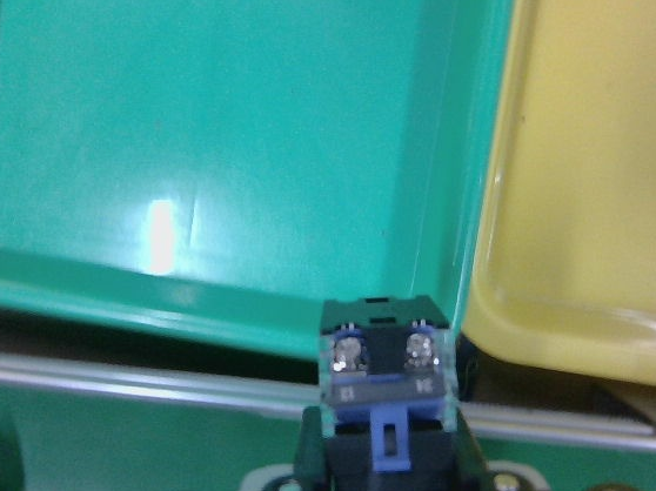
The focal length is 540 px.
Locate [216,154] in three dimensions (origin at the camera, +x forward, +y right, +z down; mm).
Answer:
(254, -52, -42)

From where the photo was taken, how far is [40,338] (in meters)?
0.27

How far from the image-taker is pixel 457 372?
10.17 inches

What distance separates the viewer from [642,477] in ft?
0.61

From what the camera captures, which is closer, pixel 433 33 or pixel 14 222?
pixel 433 33

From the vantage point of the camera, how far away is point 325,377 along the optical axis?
0.419 ft

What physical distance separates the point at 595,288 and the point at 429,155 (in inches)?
3.91

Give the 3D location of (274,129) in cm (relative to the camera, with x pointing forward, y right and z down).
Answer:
(25.1, -2.5, -5.3)

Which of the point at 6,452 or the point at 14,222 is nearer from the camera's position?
the point at 6,452

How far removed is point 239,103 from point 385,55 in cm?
7.0

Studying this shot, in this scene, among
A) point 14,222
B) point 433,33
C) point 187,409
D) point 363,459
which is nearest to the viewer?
point 363,459

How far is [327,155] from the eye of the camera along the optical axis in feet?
0.82

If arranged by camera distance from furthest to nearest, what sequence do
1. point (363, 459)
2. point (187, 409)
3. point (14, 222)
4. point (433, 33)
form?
point (14, 222) → point (433, 33) → point (187, 409) → point (363, 459)

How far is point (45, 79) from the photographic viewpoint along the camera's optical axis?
10.15 inches

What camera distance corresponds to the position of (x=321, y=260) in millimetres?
252

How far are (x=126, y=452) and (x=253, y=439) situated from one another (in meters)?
0.05

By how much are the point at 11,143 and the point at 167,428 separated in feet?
0.53

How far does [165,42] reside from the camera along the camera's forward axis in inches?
9.90

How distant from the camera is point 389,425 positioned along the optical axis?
0.12 m

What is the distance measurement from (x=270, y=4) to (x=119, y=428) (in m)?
0.19

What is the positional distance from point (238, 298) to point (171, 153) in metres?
0.07

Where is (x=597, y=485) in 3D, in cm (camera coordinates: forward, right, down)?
(10.9, 5.5, 4.9)

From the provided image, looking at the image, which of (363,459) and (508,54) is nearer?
(363,459)
